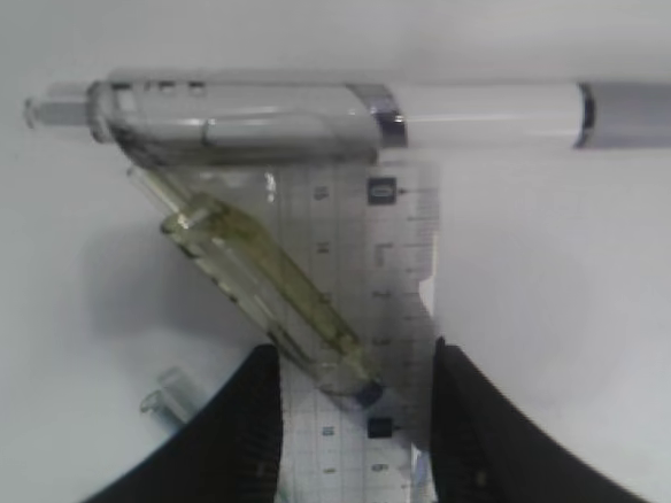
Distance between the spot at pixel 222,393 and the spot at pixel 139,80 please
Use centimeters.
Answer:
about 5.6cm
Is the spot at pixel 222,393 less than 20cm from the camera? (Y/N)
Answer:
Y
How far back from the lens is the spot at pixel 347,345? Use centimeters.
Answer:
about 11.4cm
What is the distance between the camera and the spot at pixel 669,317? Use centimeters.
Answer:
about 12.2cm
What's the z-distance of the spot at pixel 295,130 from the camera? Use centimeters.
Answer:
about 9.5cm
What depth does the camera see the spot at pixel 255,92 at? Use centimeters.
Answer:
about 9.6cm
